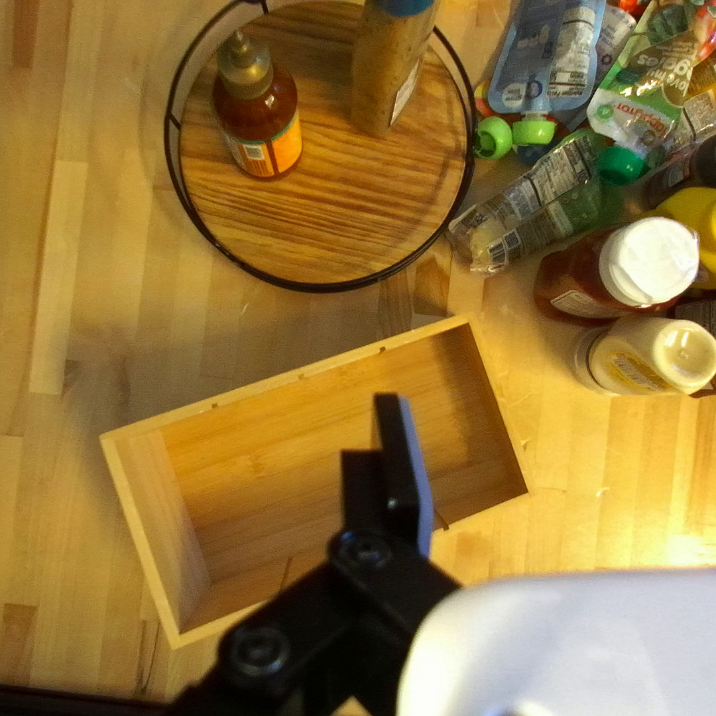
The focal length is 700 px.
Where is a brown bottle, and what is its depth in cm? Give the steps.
Pixel: (254, 88)
Endpoints: (216, 109), (296, 100)
Span in pixels = √((296 − 216)² + (109 − 100)²) = 81 px
True span ≈ 5.2 cm
Distance from the camera = focal length × true span ÷ span in pixels = 700 × 5.2 ÷ 81 = 44.9 cm
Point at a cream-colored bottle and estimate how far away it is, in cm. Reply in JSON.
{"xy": [652, 357], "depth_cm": 43.4}
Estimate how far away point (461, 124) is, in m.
0.550
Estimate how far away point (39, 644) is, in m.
0.574
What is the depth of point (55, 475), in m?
0.577
